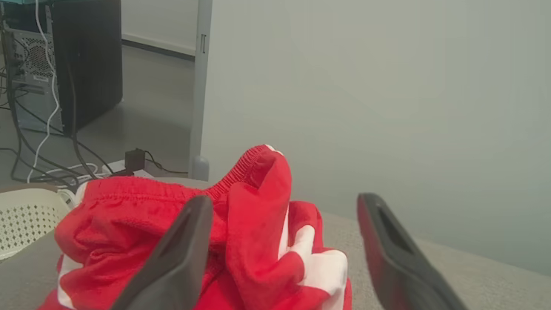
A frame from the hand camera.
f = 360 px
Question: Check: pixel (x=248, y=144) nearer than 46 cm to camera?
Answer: No

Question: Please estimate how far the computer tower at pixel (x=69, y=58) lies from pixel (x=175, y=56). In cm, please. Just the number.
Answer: 169.7

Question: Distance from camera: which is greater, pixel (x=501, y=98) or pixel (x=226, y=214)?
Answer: pixel (x=501, y=98)

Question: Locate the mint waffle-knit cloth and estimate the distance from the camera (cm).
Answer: Not visible

